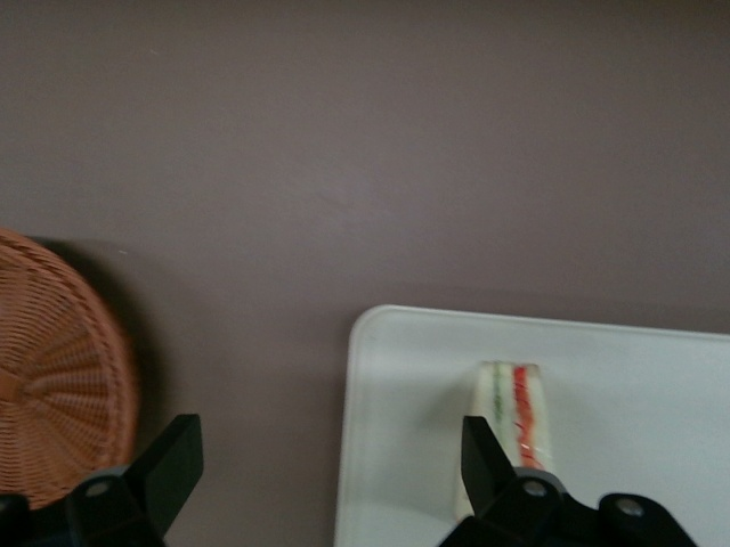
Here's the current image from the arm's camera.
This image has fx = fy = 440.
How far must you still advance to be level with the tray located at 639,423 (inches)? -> 7.5 inches or so.
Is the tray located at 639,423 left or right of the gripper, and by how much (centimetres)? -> I'd say 24.1 centimetres right.
